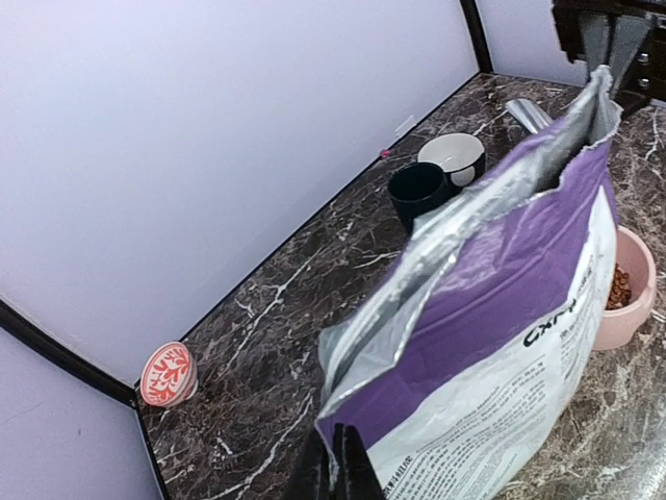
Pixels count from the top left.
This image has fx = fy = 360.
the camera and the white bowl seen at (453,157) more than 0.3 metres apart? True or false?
true
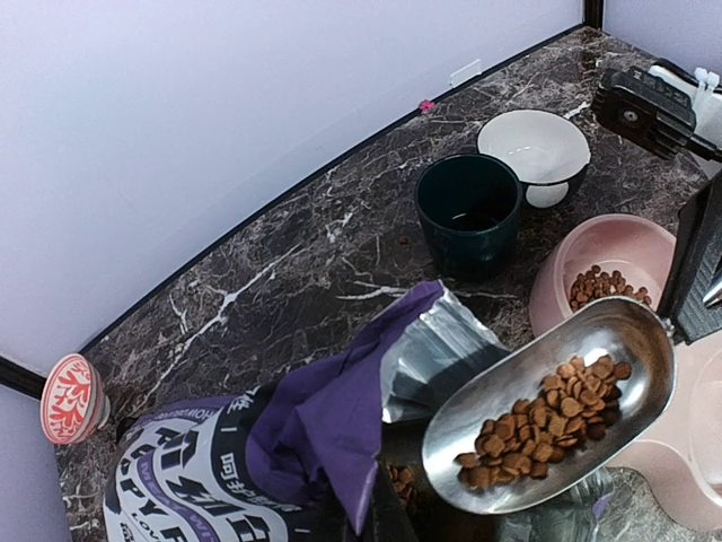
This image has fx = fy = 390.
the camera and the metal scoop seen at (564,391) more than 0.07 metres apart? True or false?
true
